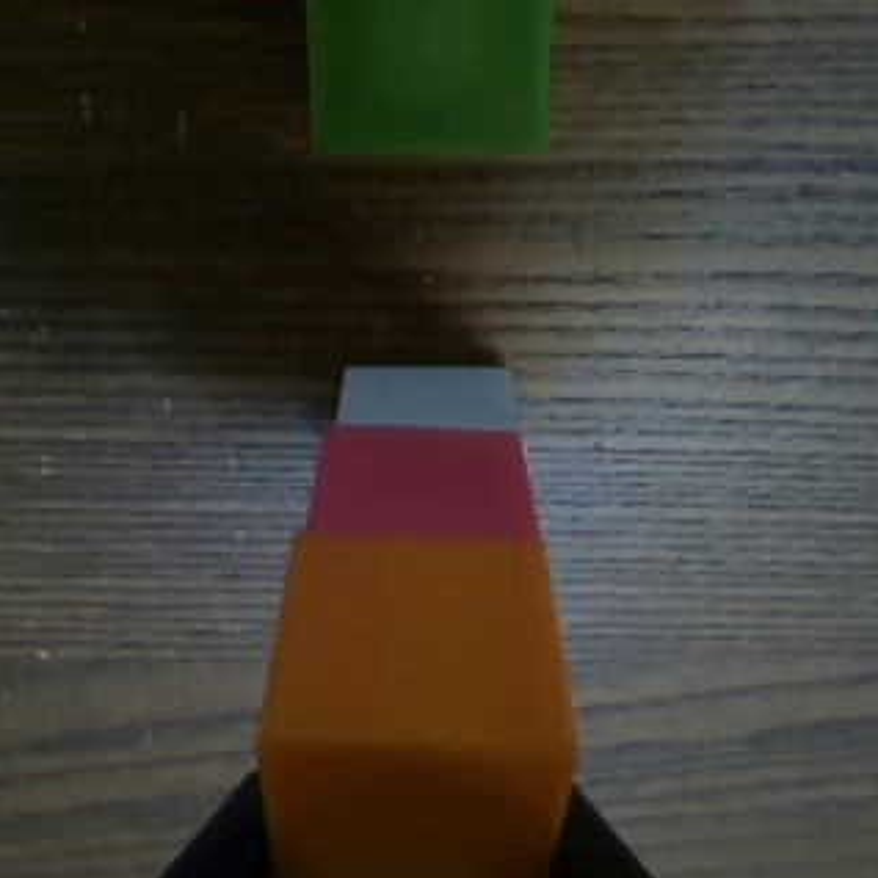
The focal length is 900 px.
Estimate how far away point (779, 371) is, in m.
0.140
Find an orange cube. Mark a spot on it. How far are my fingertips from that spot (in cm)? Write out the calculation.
Where the fingertips would meet: pixel (399, 830), depth ≈ 9.6 cm
Orange cube: pixel (412, 733), depth ≈ 7.4 cm
Forward = object depth - fingertip depth = 7.4 - 9.6 = -2.2 cm
Right of the fingertips ≈ 0.1 cm
Down from the fingertips ≈ -1.7 cm
Distance = √(forward² + right² + down²) = √((-2.2)² + 0.1² + (-1.7)²) = 2.8 cm
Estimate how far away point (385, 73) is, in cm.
9.4
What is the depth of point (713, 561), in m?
0.158
